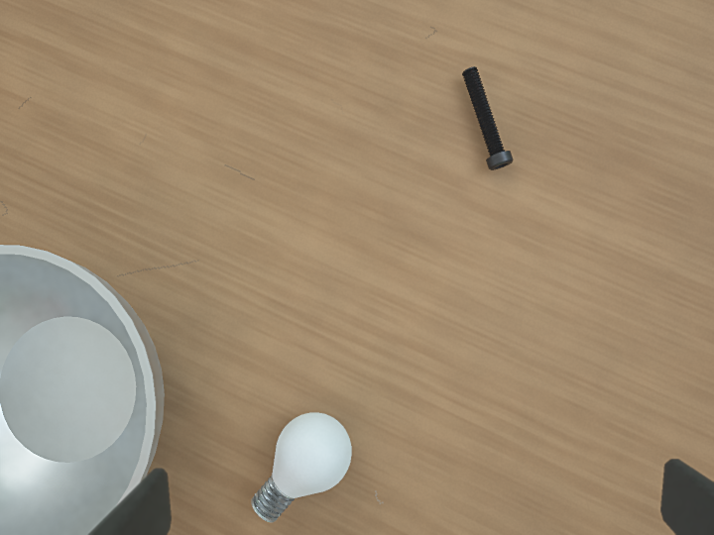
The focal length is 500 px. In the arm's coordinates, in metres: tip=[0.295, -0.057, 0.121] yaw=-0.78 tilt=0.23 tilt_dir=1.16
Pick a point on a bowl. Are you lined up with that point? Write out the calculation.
Bowl: at (70, 395)
Spot straight below the gripper: (408, 391)
Gap right in the picture ≈ -0.132 m
Gap up in the picture ≈ -0.001 m
Picture right, in the arm's axes = (cos(yaw), sin(yaw)) = (cos(-0.78), sin(-0.78)) = (0.711, -0.703)
Picture up, in the arm's axes = (-sin(yaw), cos(yaw)) = (0.703, 0.711)
Move = gap right × picture right + gap up × picture up = -0.132 × (0.711, -0.703) + (-0.001) × (0.703, 0.711) = (-0.095, 0.092) m
New position = tip + move = (0.295, -0.057) + (-0.095, 0.092) = (0.200, 0.035) m
Length of the move = √((-0.095)² + 0.092²) = 0.132 m
Lined up (within 0.02 m)? 0.132 ≥ 0.02, so no
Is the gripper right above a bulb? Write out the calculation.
Bulb: at (303, 463)
Spot straight below the gripper: (408, 391)
Gap right in the picture ≈ -0.035 m
Gap up in the picture ≈ -0.018 m
Picture right, in the arm's axes = (cos(yaw), sin(yaw)) = (cos(-0.78), sin(-0.78)) = (0.711, -0.703)
Picture up, in the arm's axes = (-sin(yaw), cos(yaw)) = (0.703, 0.711)
Move = gap right × picture right + gap up × picture up = -0.035 × (0.711, -0.703) + (-0.018) × (0.703, 0.711) = (-0.038, 0.012) m
New position = tip + move = (0.295, -0.057) + (-0.038, 0.012) = (0.257, -0.045) m
Length of the move = √((-0.038)² + 0.012²) = 0.040 m
Lined up (within 0.02 m)? 0.040 ≥ 0.02, so no
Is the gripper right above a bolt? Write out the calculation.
Bolt: at (486, 121)
Spot straight below the gripper: (408, 391)
Gap right in the picture ≈ 0.031 m
Gap up in the picture ≈ 0.100 m
Picture right, in the arm's axes = (cos(yaw), sin(yaw)) = (cos(-0.78), sin(-0.78)) = (0.711, -0.703)
Picture up, in the arm's axes = (-sin(yaw), cos(yaw)) = (0.703, 0.711)
Move = gap right × picture right + gap up × picture up = 0.031 × (0.711, -0.703) + 0.100 × (0.703, 0.711) = (0.092, 0.049) m
New position = tip + move = (0.295, -0.057) + (0.092, 0.049) = (0.387, -0.008) m
Length of the move = √(0.092² + 0.049²) = 0.104 m
Lined up (within 0.02 m)? 0.104 ≥ 0.02, so no
